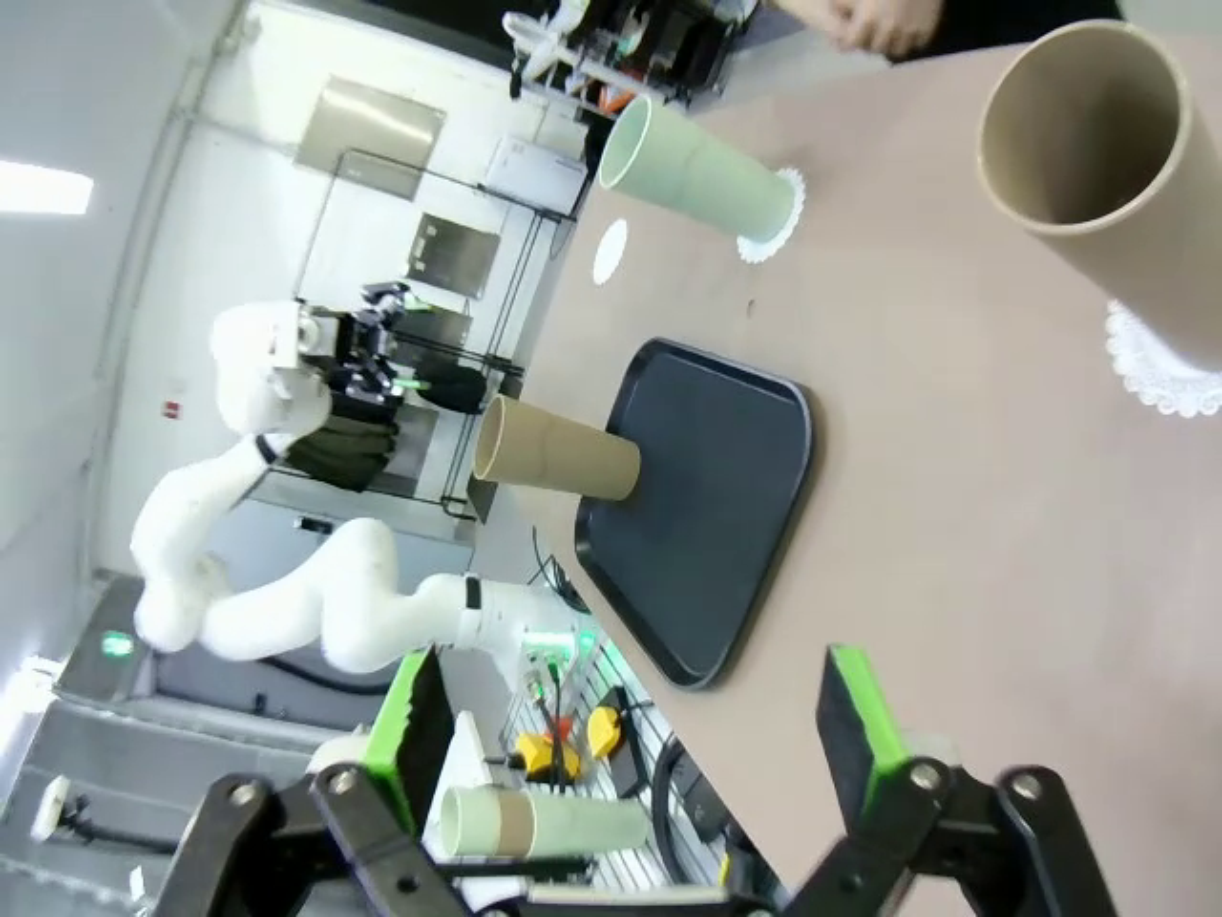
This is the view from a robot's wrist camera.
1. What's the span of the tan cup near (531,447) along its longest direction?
Around 16.6 centimetres
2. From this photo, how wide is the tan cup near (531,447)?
Around 7.0 centimetres
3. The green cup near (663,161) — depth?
Around 51.0 centimetres
